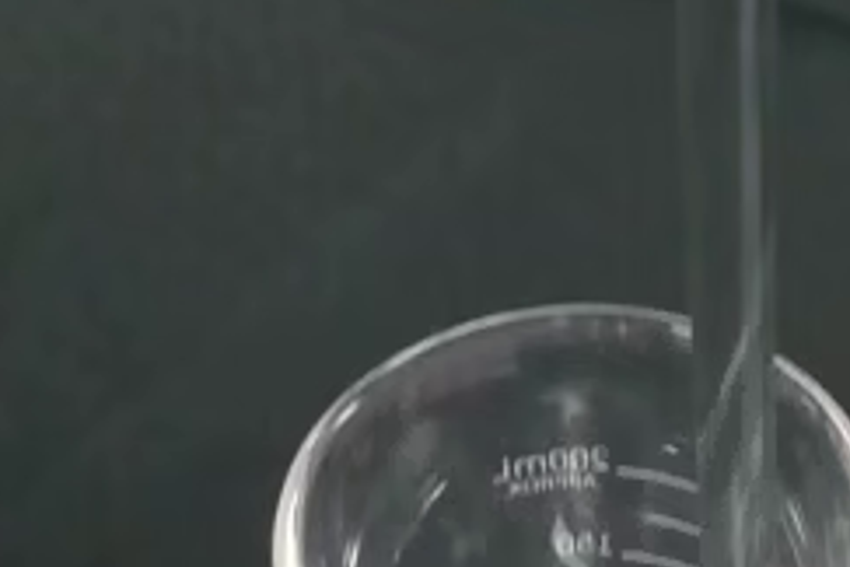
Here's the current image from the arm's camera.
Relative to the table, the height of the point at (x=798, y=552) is 8 cm.
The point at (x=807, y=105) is 0 cm above the table.
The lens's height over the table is 28 cm.
